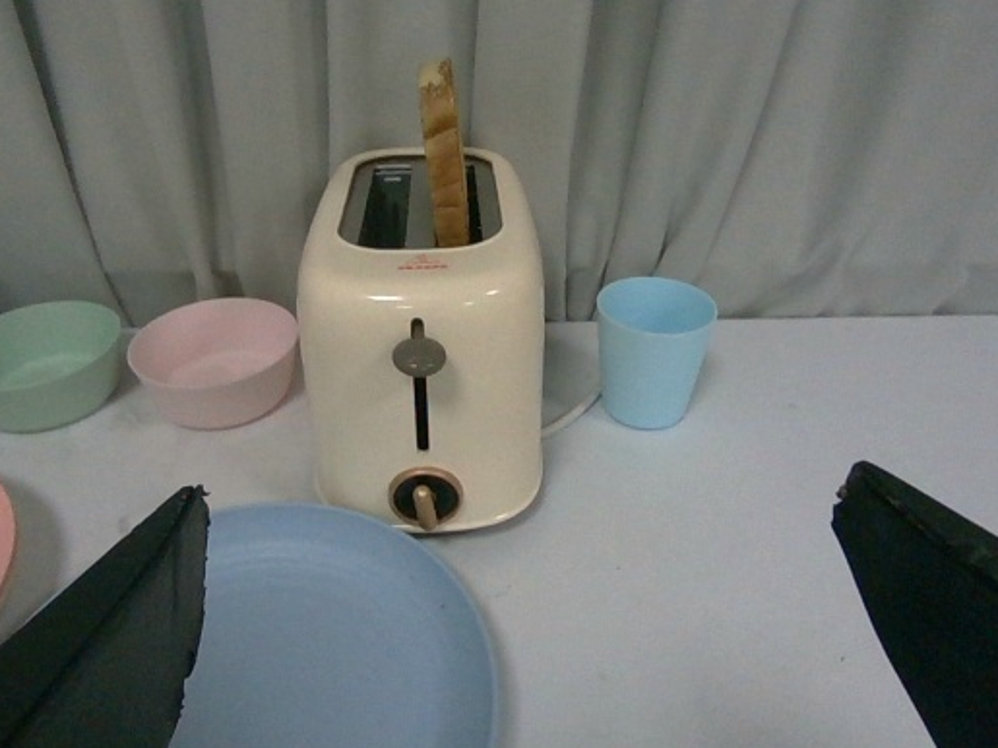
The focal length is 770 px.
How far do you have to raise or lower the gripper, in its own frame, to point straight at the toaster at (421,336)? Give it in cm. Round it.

down by 12

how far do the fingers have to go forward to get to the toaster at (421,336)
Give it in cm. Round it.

23

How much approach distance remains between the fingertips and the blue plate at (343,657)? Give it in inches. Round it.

6

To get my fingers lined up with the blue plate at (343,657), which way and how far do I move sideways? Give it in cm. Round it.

left by 5

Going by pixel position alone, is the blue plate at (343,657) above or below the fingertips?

below

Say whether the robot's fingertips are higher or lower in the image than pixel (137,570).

higher

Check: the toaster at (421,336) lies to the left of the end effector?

yes

